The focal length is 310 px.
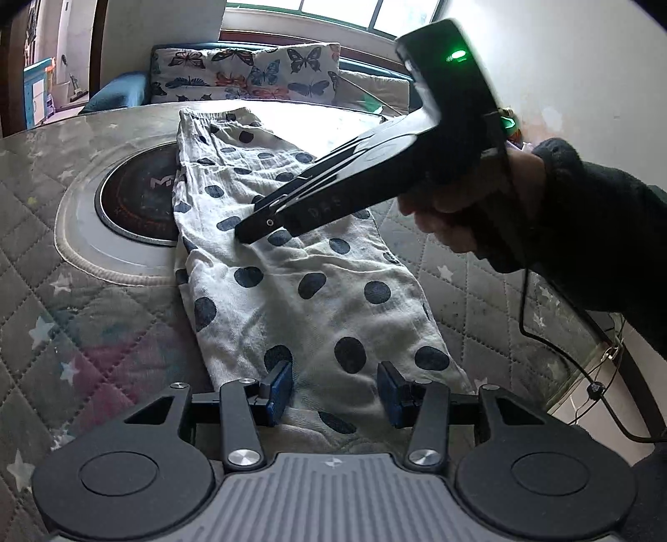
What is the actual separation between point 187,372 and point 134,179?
0.840ft

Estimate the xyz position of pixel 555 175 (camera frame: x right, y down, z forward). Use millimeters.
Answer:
(155, -84, 166)

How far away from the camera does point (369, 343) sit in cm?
18.6

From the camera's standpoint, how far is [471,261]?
0.34m

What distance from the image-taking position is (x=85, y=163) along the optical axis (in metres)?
0.29

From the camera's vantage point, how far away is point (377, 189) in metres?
0.16

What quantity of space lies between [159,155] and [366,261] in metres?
0.32

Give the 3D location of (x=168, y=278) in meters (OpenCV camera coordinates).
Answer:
(-0.128, -0.013, 0.215)

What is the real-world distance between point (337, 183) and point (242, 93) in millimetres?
1854

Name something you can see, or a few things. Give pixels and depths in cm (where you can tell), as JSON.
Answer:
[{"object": "garment", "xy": [300, 274], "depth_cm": 21.3}, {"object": "black cable", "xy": [595, 390]}, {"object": "butterfly cushion", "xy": [246, 75], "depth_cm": 147.6}, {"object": "round dark hob", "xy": [138, 200], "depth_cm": 26.5}]

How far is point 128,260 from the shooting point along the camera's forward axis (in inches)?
8.46

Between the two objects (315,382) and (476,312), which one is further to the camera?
(476,312)

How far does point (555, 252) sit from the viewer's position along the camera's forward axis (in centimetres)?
18.9

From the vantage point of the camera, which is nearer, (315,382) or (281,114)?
(315,382)

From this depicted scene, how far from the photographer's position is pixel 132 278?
20.4 cm

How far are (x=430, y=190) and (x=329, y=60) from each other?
209.9 cm

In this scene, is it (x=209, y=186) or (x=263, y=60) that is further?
(x=263, y=60)

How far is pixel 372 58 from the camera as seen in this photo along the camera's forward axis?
2078 mm
